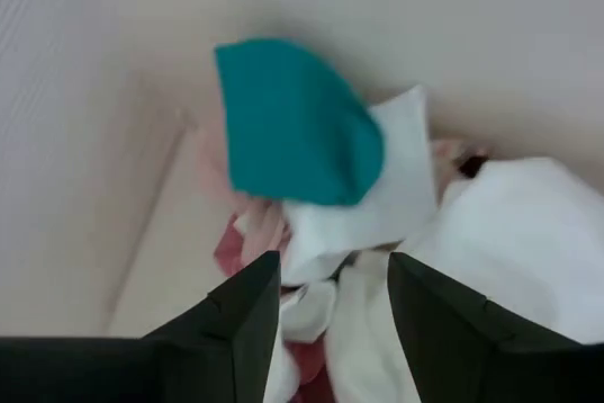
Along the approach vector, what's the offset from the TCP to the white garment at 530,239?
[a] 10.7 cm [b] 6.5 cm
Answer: [b] 6.5 cm
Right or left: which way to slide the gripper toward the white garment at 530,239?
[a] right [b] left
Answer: [a] right
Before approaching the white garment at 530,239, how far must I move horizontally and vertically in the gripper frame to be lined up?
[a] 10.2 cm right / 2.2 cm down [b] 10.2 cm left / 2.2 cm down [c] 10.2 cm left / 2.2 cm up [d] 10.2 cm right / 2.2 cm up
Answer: [a] 10.2 cm right / 2.2 cm down
